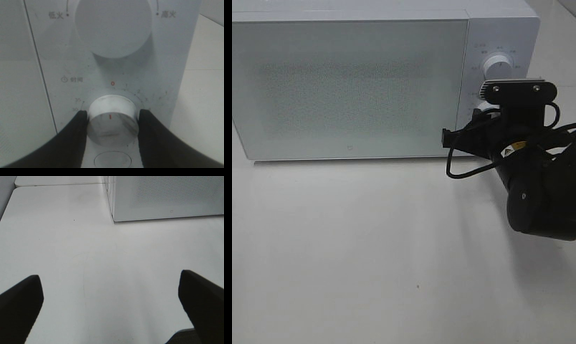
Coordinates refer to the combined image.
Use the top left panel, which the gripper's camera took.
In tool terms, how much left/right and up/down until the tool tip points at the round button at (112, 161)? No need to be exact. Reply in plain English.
The planar move that aligns the end effector with the round button at (112, 161) is 0 cm right and 6 cm down.
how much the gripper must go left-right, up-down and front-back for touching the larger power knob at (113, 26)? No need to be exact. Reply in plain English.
Relative to the jaws and in their own frame, the larger power knob at (113, 26) is 0 cm right, 6 cm up and 1 cm back.
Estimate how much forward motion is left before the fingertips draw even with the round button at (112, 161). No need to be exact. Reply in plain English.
The round button at (112, 161) lies ahead of the gripper tips, along the gripper axis, by 3 cm.
